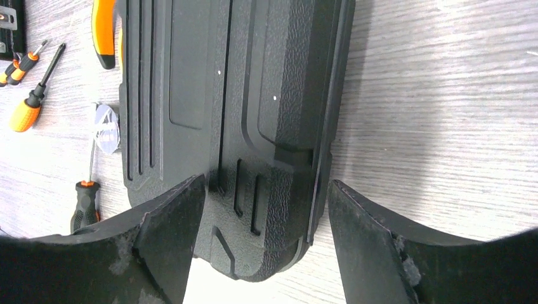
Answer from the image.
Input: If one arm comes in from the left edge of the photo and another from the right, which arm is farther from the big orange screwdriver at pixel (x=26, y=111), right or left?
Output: right
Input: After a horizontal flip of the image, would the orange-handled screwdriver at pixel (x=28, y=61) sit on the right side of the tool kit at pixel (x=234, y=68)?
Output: yes
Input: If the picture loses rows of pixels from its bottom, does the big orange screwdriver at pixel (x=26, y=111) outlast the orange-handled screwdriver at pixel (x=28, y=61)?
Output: no
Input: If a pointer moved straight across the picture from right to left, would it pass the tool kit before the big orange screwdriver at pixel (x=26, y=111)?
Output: yes
